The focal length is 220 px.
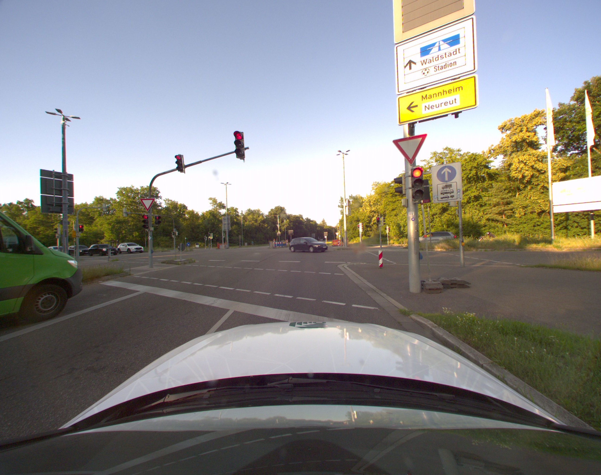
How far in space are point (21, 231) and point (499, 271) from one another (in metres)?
12.9

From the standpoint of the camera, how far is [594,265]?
308 inches

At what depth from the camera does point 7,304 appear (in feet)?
12.5

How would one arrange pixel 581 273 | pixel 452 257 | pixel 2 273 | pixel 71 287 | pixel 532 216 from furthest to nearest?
pixel 532 216
pixel 452 257
pixel 581 273
pixel 71 287
pixel 2 273

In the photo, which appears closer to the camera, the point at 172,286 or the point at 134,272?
the point at 172,286

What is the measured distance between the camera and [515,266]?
368 inches

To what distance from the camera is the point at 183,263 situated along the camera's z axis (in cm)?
1472

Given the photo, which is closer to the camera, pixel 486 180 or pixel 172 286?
pixel 172 286

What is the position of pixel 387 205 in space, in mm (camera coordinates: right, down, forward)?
(19803, -7377, 54008)

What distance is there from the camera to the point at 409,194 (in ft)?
19.3

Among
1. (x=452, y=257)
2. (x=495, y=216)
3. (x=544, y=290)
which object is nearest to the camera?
(x=544, y=290)

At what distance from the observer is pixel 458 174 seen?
208 inches

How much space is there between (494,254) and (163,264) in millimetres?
21044

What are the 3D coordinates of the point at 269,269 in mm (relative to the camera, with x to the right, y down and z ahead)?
(-1702, 1575, 10812)

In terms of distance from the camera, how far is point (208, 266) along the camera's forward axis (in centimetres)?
1301

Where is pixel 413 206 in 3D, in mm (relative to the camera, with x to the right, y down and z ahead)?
(2862, -781, 5905)

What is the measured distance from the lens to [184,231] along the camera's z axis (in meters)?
66.3

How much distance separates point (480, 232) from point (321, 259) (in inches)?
1299

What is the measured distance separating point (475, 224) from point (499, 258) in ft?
94.0

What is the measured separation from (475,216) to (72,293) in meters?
45.3

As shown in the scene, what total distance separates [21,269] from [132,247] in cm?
3704

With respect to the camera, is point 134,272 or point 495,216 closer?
point 134,272

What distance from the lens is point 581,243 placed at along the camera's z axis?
14293 millimetres
